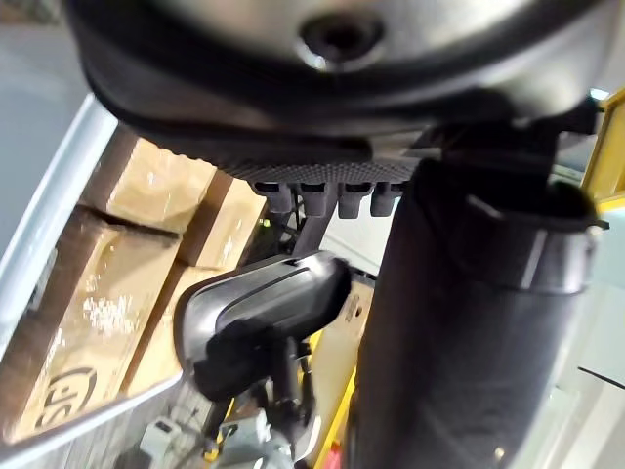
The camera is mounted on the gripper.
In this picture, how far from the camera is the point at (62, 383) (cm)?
The point at (62, 383) sits about 36.0cm away.
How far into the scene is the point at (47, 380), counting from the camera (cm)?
33.7cm or so.
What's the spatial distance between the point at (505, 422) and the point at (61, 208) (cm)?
Estimated: 39.3cm.
